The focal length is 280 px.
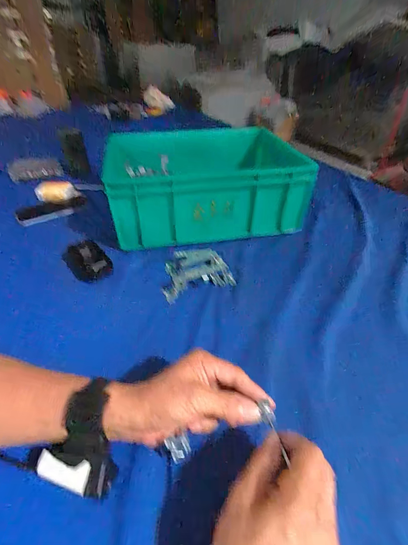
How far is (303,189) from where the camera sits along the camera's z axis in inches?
21.98

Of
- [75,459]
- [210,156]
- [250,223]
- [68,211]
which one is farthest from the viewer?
[210,156]

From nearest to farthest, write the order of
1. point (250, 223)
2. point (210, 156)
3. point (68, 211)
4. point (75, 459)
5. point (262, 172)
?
point (75, 459) < point (262, 172) < point (250, 223) < point (68, 211) < point (210, 156)

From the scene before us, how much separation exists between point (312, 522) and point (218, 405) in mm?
103

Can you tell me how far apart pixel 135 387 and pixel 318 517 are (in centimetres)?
17.9

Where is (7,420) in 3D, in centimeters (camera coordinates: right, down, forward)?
(-19.3, 14.5, 27.8)

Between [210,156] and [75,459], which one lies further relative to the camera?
[210,156]

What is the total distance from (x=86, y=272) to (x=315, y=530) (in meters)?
0.487

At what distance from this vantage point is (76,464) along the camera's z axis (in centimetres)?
25.6

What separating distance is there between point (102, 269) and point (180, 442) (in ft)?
1.149

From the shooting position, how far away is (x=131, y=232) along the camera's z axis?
554 mm

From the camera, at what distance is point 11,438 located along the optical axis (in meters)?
0.278

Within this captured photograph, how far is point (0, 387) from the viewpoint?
0.285 meters

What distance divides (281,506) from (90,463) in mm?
166

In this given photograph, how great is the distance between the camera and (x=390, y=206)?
2.241 feet

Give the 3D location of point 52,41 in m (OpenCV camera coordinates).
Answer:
(-0.310, -0.472, 0.580)

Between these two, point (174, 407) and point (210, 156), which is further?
point (210, 156)

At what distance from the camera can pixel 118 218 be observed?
540mm

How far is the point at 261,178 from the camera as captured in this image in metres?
0.516

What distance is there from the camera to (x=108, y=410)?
10.62 inches

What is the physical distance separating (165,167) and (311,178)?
41.4cm

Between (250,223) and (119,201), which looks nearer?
(119,201)

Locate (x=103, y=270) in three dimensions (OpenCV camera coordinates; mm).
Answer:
(-188, -5, 533)
